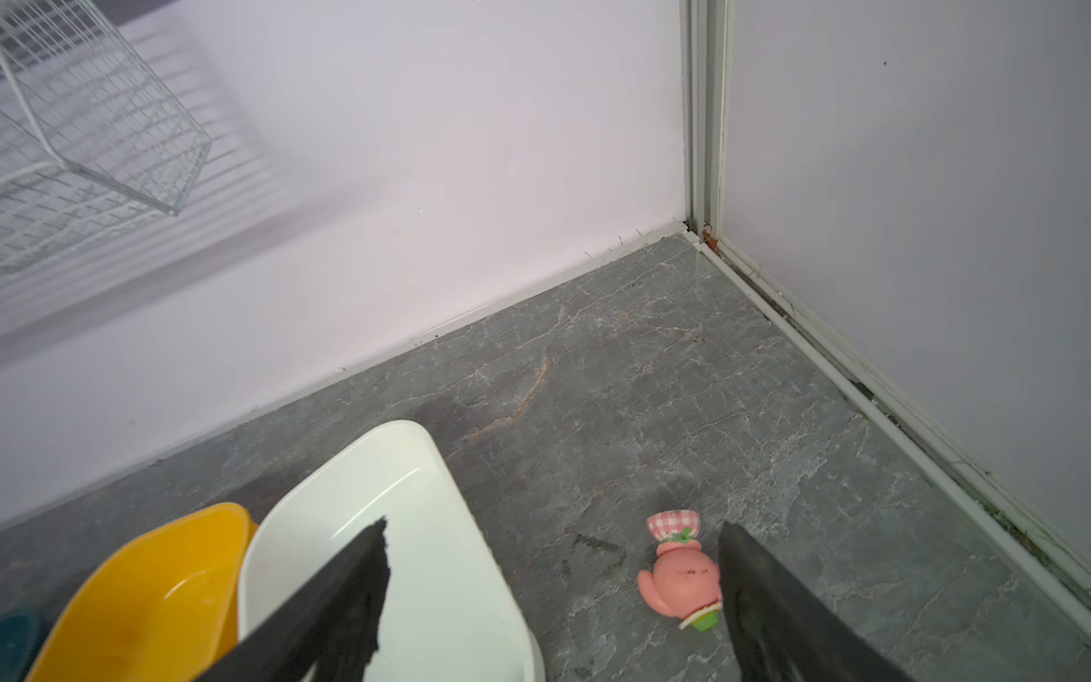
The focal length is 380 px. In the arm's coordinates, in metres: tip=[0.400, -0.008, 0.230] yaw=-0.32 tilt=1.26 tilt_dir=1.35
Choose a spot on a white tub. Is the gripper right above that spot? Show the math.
White tub: pixel (452, 626)
Going straight down, the gripper lands at: (646, 657)
Gap right in the image ≈ -0.138 m
Gap up in the image ≈ 0.022 m
Image right, in the arm's axes = (cos(yaw), sin(yaw)) = (cos(-0.32), sin(-0.32)) = (0.949, -0.315)
Image up, in the arm's axes = (-sin(yaw), cos(yaw)) = (0.315, 0.949)
Move = gap right · image right + gap up · image up = -0.138 · (0.949, -0.315) + 0.022 · (0.315, 0.949) = (-0.124, 0.064) m
New position = tip + move = (0.400, -0.008) + (-0.124, 0.064) = (0.276, 0.056) m
Length of the move = √((-0.124)² + 0.064²) = 0.140 m
Lined up (within 0.02 m)? 0.140 ≥ 0.02, so no
